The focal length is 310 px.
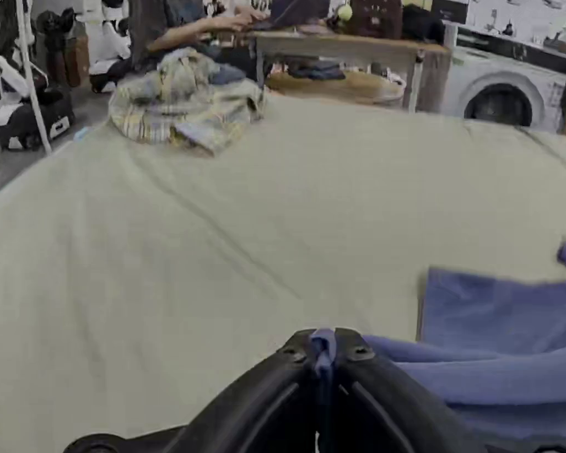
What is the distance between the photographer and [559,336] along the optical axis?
23.7 cm

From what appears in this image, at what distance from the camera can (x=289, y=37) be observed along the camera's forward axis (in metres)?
1.076

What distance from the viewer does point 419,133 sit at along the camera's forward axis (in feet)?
2.219

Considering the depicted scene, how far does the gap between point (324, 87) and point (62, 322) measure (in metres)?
1.518

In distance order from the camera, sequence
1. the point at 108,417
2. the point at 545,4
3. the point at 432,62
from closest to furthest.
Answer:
the point at 108,417, the point at 432,62, the point at 545,4

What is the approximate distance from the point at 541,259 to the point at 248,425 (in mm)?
449

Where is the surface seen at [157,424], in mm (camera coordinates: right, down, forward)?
(-104, 160, 212)

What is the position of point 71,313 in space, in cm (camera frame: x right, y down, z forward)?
(-22.6, 9.7, 28.4)

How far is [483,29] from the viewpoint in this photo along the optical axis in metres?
0.906

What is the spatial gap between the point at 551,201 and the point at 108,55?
3.924 meters

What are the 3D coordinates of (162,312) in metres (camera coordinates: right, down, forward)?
(-0.120, 0.087, 0.296)

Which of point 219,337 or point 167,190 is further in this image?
point 167,190

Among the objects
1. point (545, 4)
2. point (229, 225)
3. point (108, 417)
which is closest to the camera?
point (108, 417)

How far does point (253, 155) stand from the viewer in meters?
0.551

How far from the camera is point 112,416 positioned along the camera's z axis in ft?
0.695

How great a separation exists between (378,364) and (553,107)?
1.557m

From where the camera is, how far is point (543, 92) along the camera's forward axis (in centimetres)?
94.2

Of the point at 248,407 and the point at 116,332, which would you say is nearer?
the point at 248,407

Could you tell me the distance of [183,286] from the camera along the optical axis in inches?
12.68

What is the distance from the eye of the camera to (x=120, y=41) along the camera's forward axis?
2630 millimetres

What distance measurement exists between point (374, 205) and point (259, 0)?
1.807 m

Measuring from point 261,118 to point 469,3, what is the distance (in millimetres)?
7879

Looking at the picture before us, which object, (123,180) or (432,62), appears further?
(432,62)
